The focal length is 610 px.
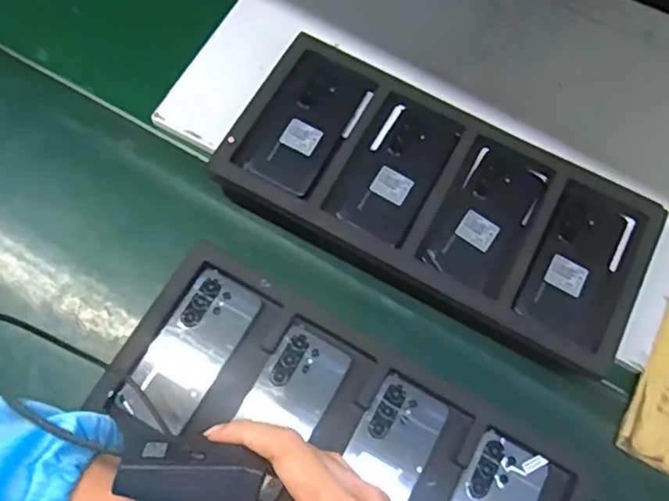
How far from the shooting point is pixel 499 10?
35.85 inches

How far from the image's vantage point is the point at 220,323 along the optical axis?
659 mm

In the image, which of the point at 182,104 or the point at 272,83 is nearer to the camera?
the point at 272,83

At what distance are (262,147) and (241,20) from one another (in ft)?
0.834

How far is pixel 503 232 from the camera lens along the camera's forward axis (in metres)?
0.696

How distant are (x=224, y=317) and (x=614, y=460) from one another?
478mm

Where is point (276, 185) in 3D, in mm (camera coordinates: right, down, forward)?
(-66, -74, 691)

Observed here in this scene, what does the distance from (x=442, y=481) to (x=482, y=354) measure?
0.174 meters

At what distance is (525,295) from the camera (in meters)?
0.669

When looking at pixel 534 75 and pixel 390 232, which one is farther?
pixel 534 75

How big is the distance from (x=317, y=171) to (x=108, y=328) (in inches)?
12.41

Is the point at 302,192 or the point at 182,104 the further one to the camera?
the point at 182,104

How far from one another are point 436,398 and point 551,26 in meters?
0.614

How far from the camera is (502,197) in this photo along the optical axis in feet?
2.336

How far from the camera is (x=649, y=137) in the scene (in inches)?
35.05

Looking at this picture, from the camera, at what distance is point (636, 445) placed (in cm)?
70.9

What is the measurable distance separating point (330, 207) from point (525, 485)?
0.356m

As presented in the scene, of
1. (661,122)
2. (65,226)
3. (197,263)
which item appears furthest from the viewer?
(661,122)

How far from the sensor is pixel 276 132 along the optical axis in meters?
0.715

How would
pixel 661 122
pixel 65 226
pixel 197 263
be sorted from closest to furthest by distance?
1. pixel 197 263
2. pixel 65 226
3. pixel 661 122

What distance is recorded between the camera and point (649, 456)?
2.315ft

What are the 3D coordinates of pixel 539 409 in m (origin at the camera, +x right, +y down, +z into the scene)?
(0.240, 0.186, 0.712)

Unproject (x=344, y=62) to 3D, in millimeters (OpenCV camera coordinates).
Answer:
(12, -232, 751)
